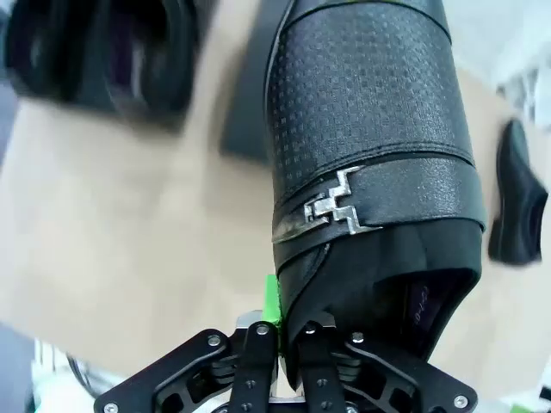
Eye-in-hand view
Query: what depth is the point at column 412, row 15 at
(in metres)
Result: 0.091
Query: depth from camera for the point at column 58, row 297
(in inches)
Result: 13.0
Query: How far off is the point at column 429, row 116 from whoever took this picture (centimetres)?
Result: 8.6
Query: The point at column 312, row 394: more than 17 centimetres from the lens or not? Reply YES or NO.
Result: NO
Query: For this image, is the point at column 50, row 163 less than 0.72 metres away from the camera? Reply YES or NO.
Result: YES
